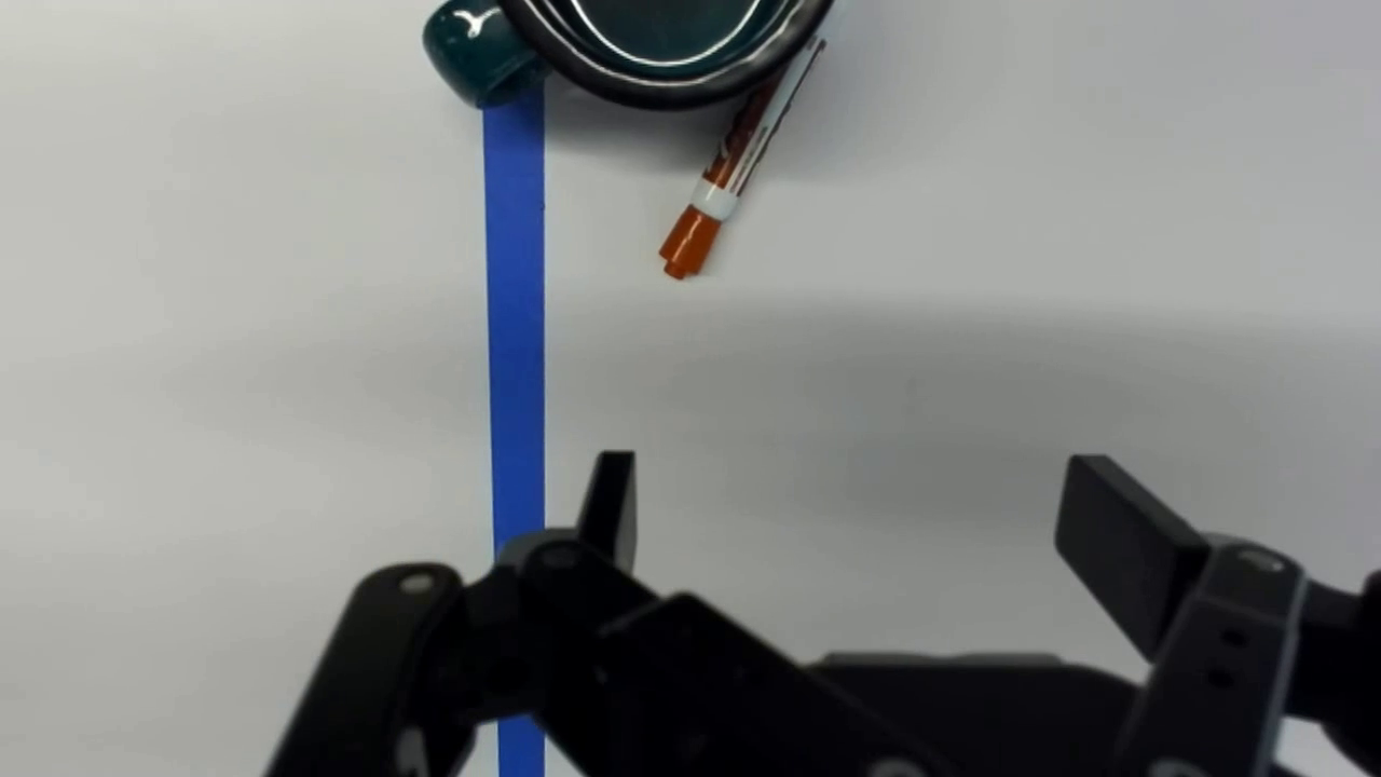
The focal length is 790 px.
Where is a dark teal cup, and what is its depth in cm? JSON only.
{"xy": [664, 55], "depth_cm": 22.2}
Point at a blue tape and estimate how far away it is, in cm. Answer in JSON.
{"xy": [515, 154], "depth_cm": 31.2}
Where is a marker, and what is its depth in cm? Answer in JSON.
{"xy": [755, 127], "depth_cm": 30.0}
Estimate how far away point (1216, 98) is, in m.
0.314
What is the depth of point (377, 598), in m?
0.105
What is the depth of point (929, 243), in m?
0.330
